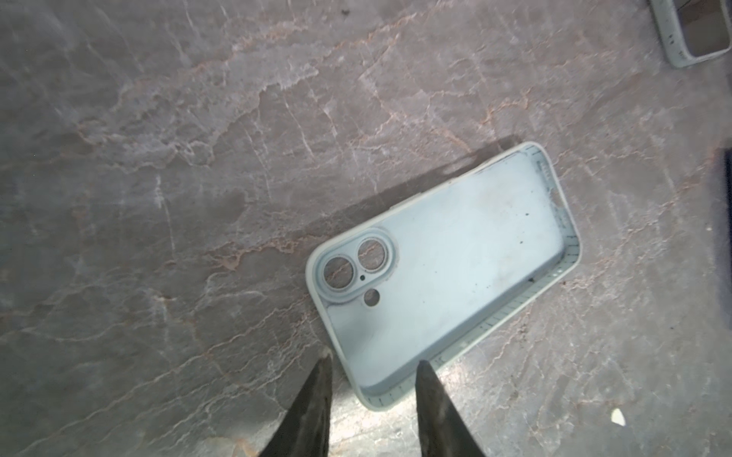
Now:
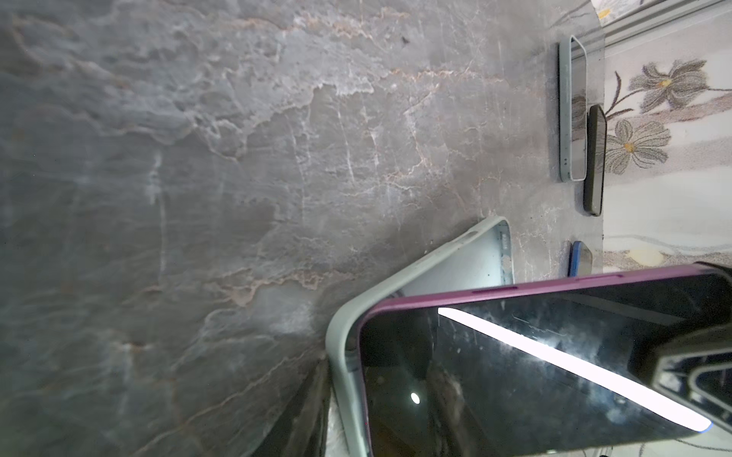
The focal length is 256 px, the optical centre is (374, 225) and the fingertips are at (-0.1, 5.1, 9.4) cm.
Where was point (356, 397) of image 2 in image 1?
[334, 332]
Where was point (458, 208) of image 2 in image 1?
[458, 151]
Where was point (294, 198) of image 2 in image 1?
[258, 183]
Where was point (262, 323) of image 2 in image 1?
[251, 282]
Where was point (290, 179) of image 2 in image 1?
[252, 169]
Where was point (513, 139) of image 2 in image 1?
[542, 48]
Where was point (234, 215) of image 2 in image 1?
[213, 205]
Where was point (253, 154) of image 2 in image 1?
[219, 159]
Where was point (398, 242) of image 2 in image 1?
[377, 200]
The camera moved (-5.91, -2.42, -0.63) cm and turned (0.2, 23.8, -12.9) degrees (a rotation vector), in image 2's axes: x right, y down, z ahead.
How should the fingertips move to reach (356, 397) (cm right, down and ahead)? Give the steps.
Match in image 1: (334, 332)
Lens distortion: small
With the camera's turn undone = (334, 332) rotated by (-0.2, -23.8, 12.9) degrees = (180, 327)
Parallax in x = 180 − 356 = -176 px
Pixels from centre = 180 − 374 = -194 px
Depth = (focal length × move right − pixels from centre × move ahead) ÷ parallax = (256 × (-5.91) − (-194) × (-0.63)) ÷ (-176) = (-1512.96 − 122.22) ÷ (-176) = -1635.18 ÷ (-176) = 9.3 cm
Right of the camera ≈ -0.7 cm
Down from the camera ≈ 5.9 cm
Offset = (right, down, depth) − fingertips = (-0.7, 5.9, 9.3) − (-0.1, 5.1, 9.4) = (-0.6, 0.8, -0.1) cm
Between the fingers? yes
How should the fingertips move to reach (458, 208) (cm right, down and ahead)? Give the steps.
Match in image 1: (458, 151)
Lens distortion: small
With the camera's turn undone = (458, 151) rotated by (-0.2, -23.8, 12.9) degrees = (363, 164)
Parallax in x = 363 − 458 = -95 px
Pixels from centre = 363 − 374 = -11 px
Depth = (focal length × move right − pixels from centre × move ahead) ÷ parallax = (256 × (-5.91) − (-11) × (-0.63)) ÷ (-95) = (-1512.96 − 6.93) ÷ (-95) = -1519.89 ÷ (-95) = 16.0 cm
Right of the camera = (x − centre x) × depth ÷ focal length = (458 − 374) × 16.0 ÷ 256 = 5.2 cm
Down from the camera = (y − centre y) × depth ÷ focal length = (208 − 225) × 16.0 ÷ 256 = -1.1 cm
Offset = (right, down, depth) − fingertips = (5.2, -1.1, 16.0) − (-0.1, 5.1, 9.4) = (5.3, -6.2, 6.6) cm
Between the fingers? no
